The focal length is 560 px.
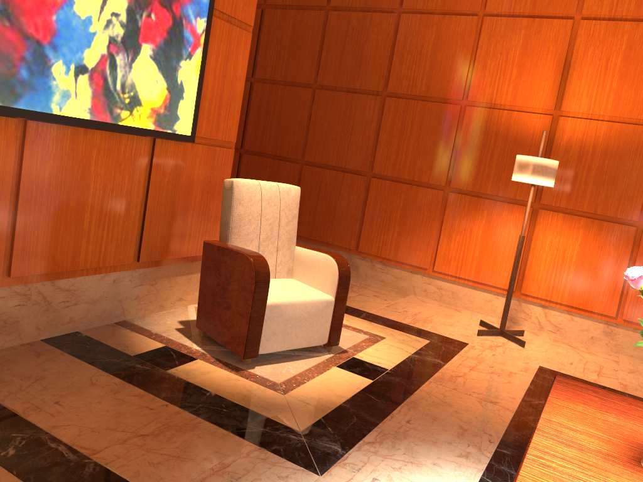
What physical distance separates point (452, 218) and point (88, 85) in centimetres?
345

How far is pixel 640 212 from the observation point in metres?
4.44

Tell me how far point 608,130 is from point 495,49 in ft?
3.90

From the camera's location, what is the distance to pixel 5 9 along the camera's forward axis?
2309 mm

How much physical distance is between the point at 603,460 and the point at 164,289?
2.81 m

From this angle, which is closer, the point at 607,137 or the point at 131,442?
the point at 131,442

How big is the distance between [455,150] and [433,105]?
0.48m

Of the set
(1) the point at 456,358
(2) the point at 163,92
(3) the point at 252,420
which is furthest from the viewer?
(1) the point at 456,358

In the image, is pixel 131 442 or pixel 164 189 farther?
pixel 164 189

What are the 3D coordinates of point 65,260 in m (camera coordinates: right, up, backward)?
(-1.33, -0.22, -2.89)

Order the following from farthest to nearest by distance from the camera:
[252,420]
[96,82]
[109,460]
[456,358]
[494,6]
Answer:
[494,6], [456,358], [96,82], [252,420], [109,460]

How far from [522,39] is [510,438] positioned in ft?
11.4

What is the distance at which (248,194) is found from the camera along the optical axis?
133 inches

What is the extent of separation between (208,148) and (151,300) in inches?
41.5

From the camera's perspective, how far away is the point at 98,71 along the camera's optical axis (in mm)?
2758

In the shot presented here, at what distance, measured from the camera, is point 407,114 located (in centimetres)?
534

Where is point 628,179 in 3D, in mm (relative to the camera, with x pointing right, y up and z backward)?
(2470, 318, -4470)

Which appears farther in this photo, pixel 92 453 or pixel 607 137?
pixel 607 137

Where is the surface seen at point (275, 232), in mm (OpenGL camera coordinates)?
(-291, -87, -3503)

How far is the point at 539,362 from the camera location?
3.97 m

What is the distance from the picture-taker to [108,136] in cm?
296

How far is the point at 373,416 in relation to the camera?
8.80 feet

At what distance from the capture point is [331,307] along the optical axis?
3369mm
